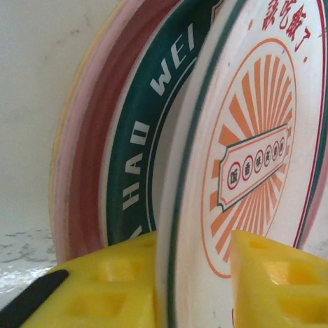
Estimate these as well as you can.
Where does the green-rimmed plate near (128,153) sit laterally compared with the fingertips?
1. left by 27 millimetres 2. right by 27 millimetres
1
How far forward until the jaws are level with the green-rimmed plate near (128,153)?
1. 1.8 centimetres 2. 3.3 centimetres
1
